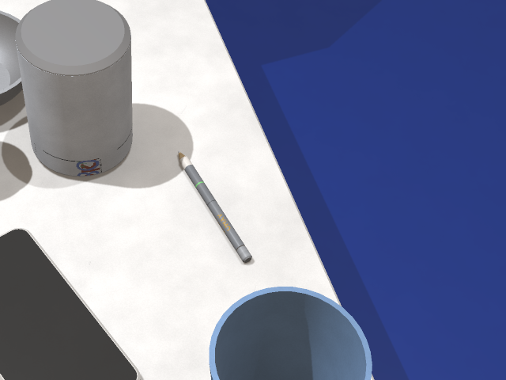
> If you measured from the camera, would pixel (6,151) or pixel (91,81) be closer? Reply in plain English.
Of pixel (6,151) and pixel (91,81), nearest the camera position is pixel (91,81).
> So how far away from us is the pen near (215,208) in this picture (metres)? Reply in plain English.
Judging by eye, the pen near (215,208) is 0.620 m from the camera.
> Guess how far the can near (77,85) is from the lens. I need it in metres. Reply in plain English.
The image puts the can near (77,85) at a depth of 0.557 m.
> What's the distance from my viewpoint to pixel (299,298) (metres)? Reply in plain English.
The distance from the camera to pixel (299,298) is 0.472 m.
> what is distance of pixel (315,117) to the camera
I need it in metres. Reply in plain English.
In this image, the depth of pixel (315,117) is roughly 1.569 m.
> I need to know which is nearer the camera, pixel (401,336) or pixel (115,305). Reply in plain English.
Pixel (401,336) and pixel (115,305) differ in depth, and the closer of them is pixel (115,305).
> What distance separates pixel (366,19) from the camera (metres)? Reply in plain English.
Along the camera's viewing axis, pixel (366,19) is 1.746 m out.
> Any idea how far the can near (77,85) is from pixel (91,81) (metres)? Reply in plain English.
The distance separating the can near (77,85) and pixel (91,81) is roughly 0.009 m.
